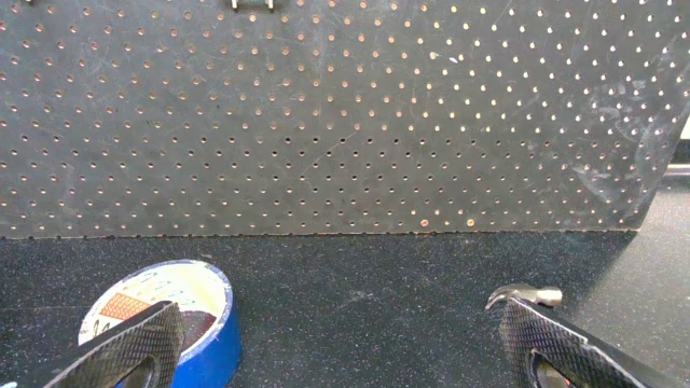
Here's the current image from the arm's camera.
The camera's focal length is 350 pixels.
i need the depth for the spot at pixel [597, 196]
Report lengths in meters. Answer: 0.374m
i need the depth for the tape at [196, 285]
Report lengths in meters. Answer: 0.263m
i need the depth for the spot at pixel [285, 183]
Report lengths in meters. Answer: 0.345m
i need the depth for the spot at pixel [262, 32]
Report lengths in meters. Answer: 0.287m
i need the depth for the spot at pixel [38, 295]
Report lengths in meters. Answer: 0.291m
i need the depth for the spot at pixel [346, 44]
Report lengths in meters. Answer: 0.295m
